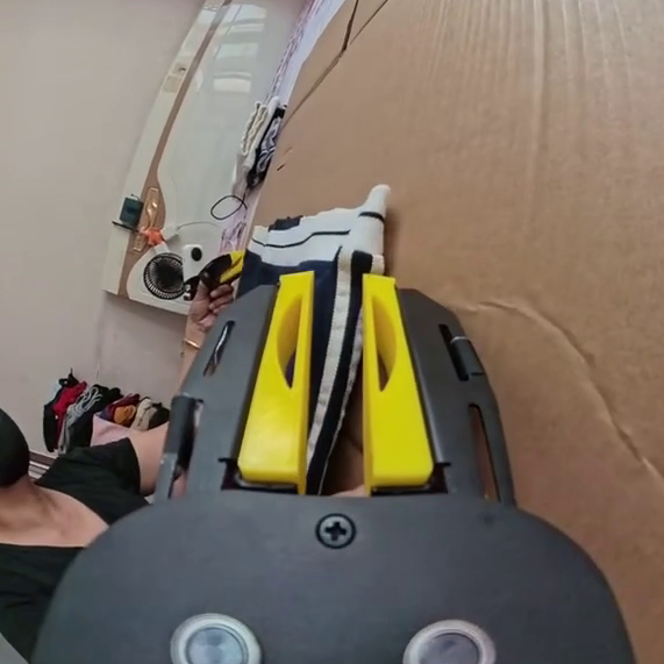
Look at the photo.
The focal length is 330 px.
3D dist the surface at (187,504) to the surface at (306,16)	197 centimetres
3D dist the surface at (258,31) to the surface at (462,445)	218 centimetres
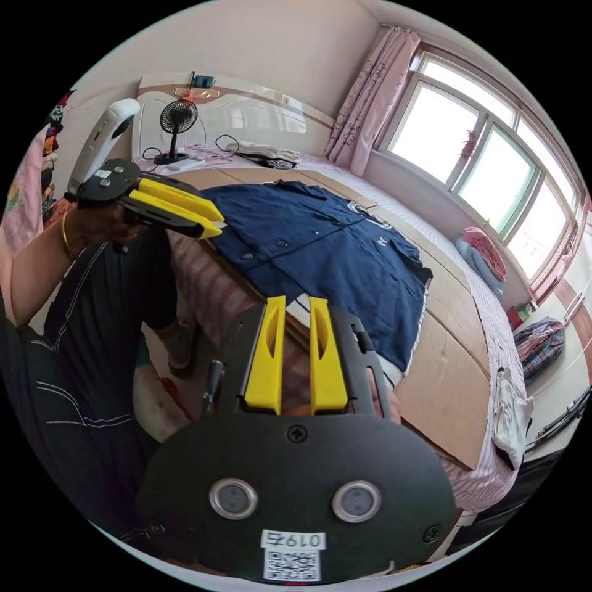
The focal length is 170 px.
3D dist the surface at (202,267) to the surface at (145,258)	18 centimetres
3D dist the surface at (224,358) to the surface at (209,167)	97 centimetres
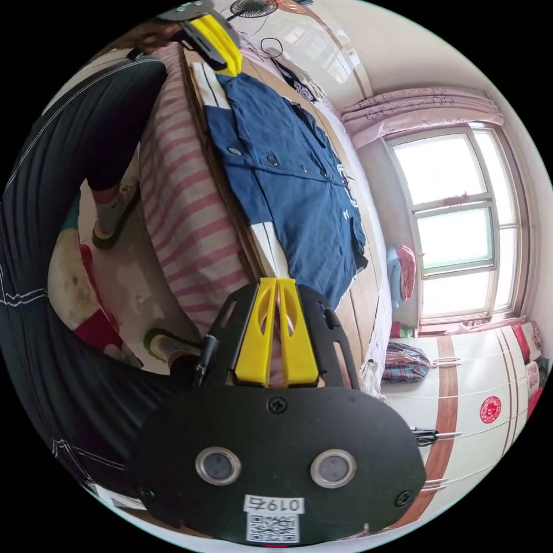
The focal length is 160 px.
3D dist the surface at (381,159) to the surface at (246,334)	261 centimetres
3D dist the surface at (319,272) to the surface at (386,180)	235 centimetres
